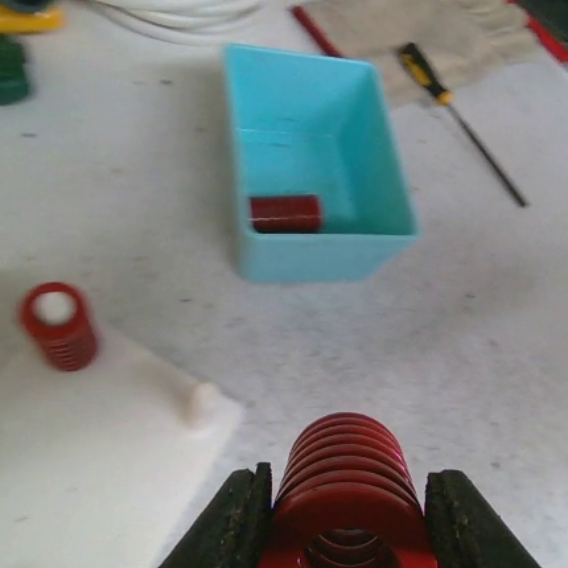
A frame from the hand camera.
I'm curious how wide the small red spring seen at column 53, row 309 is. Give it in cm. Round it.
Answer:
3 centimeters.
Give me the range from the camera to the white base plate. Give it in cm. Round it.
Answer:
26 centimeters.
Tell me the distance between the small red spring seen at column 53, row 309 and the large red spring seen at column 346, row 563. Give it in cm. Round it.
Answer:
20 centimeters.
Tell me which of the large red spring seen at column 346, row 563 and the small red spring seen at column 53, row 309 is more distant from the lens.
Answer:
The small red spring.
